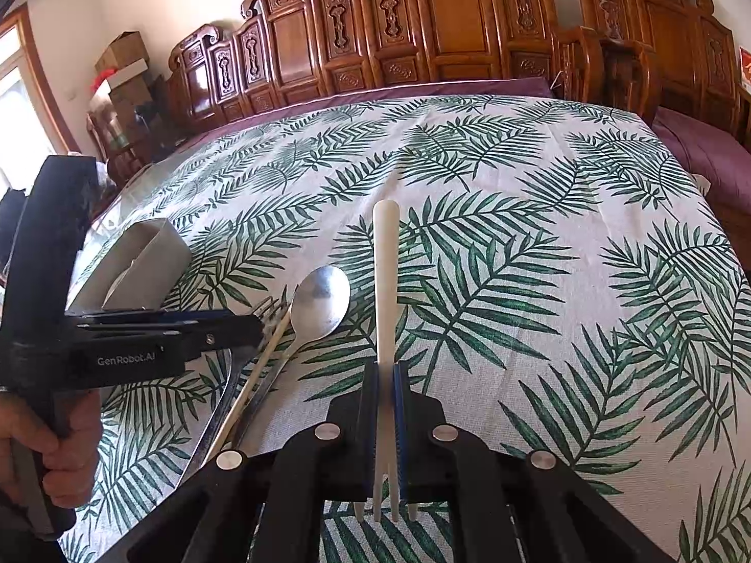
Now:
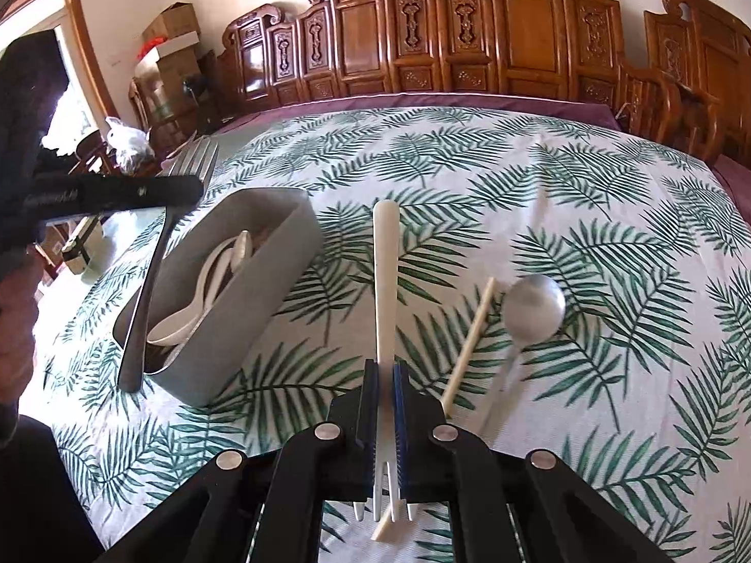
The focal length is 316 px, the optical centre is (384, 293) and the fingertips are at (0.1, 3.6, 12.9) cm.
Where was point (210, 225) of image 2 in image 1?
[113, 258]
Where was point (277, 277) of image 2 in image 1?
[144, 297]
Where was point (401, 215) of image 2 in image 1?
[251, 226]
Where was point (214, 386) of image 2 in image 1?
[104, 389]
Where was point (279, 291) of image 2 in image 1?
[151, 307]
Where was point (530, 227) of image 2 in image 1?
[363, 215]
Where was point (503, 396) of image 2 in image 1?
[275, 396]
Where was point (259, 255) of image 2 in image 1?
[122, 282]
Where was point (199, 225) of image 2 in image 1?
[103, 260]
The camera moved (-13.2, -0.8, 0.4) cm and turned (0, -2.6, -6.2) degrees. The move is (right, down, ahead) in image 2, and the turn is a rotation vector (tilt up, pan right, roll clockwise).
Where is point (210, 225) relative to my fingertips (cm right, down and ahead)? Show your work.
In image 1: (113, 258)
Lens distortion: too large to triangulate
Estimated depth ≈ 28.9 cm
Right of the camera ≈ -18.3 cm
Down from the camera ≈ -7.1 cm
Offset = (right, down, depth) − fingertips = (-18.3, -7.1, 28.9) − (0.1, 3.6, 12.9) = (-18.4, -10.7, 16.0) cm
Between the fingers? no
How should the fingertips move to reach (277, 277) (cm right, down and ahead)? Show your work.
In image 1: (144, 297)
Lens distortion: too large to triangulate
Estimated depth ≈ 24.3 cm
Right of the camera ≈ -8.7 cm
Down from the camera ≈ -1.3 cm
Offset = (right, down, depth) − fingertips = (-8.7, -1.3, 24.3) − (0.1, 3.6, 12.9) = (-8.8, -4.9, 11.4) cm
Between the fingers? no
